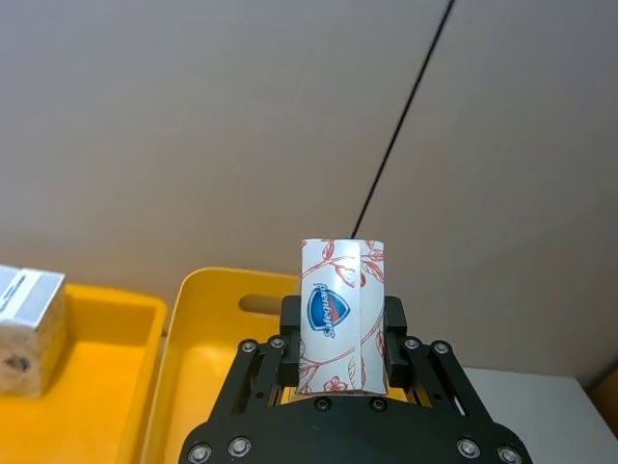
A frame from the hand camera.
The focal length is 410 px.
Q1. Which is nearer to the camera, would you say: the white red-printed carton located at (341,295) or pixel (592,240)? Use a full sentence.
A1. Of the white red-printed carton located at (341,295) and pixel (592,240), nearest the camera position is the white red-printed carton located at (341,295).

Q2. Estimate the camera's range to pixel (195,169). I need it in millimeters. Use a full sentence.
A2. Pixel (195,169) appears at a camera distance of 351 mm.

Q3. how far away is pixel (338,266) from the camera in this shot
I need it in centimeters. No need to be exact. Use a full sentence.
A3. The camera is separated from pixel (338,266) by 16 cm.

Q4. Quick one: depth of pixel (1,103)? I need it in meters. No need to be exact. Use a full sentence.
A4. The camera is separated from pixel (1,103) by 0.31 m.

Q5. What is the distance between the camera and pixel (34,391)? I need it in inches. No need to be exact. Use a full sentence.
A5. The camera is separated from pixel (34,391) by 15 in.

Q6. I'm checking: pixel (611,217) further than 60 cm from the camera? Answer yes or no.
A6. No.

